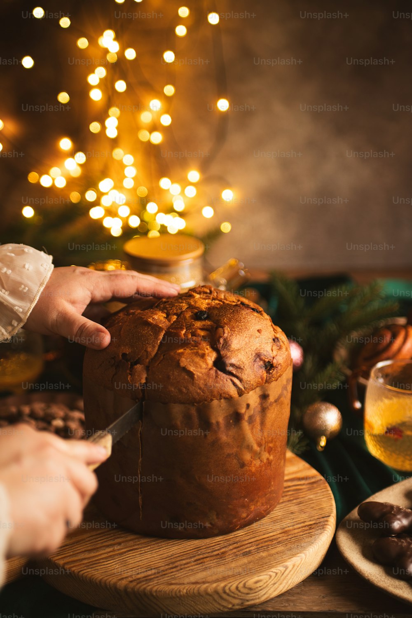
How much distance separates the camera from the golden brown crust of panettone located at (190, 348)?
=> 66.8 cm
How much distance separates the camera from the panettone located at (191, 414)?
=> 65.1 cm
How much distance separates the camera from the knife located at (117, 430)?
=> 63.3 cm
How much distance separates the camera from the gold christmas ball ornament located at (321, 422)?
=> 81.5 cm
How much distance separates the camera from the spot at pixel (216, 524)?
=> 68.6 cm
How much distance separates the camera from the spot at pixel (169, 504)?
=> 67.6 cm
